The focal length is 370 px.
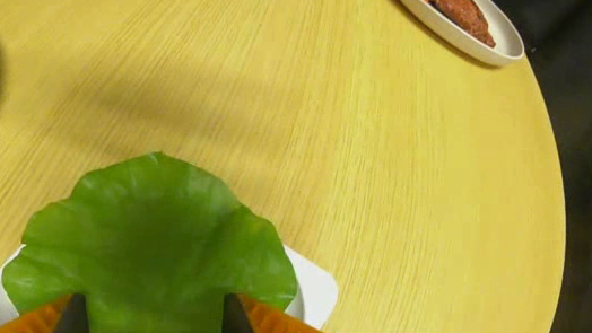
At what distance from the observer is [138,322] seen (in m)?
0.13

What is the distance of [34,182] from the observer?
0.17 m

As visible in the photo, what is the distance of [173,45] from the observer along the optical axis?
0.24 meters

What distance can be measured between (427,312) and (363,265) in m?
0.06

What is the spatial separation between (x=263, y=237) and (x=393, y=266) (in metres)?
0.10

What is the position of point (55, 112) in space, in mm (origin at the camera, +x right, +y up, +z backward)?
(-143, 39, -188)

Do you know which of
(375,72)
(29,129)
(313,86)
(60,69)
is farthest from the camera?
(375,72)

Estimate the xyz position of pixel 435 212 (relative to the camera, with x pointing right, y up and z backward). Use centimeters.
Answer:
(10.2, -3.6, -24.9)

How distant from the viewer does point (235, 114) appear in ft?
0.75

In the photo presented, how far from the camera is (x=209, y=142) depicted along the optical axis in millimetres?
214

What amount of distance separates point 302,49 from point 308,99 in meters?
0.06

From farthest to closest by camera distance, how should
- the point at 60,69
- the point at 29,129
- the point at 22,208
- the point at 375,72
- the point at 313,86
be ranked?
1. the point at 375,72
2. the point at 313,86
3. the point at 60,69
4. the point at 29,129
5. the point at 22,208

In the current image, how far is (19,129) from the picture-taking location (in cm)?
17.5

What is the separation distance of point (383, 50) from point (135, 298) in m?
0.29

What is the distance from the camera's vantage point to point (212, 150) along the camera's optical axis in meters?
0.21

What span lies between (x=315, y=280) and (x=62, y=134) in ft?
0.57

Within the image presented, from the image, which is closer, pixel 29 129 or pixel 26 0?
pixel 29 129

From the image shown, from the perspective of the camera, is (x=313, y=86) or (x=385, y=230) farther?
(x=313, y=86)

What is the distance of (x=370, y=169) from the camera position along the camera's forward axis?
0.24 metres

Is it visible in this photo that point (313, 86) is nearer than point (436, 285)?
No

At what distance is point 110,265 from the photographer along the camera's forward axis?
134 millimetres

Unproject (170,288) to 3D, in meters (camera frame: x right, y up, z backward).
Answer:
(-0.049, -0.059, -0.140)

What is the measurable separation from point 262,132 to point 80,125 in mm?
112
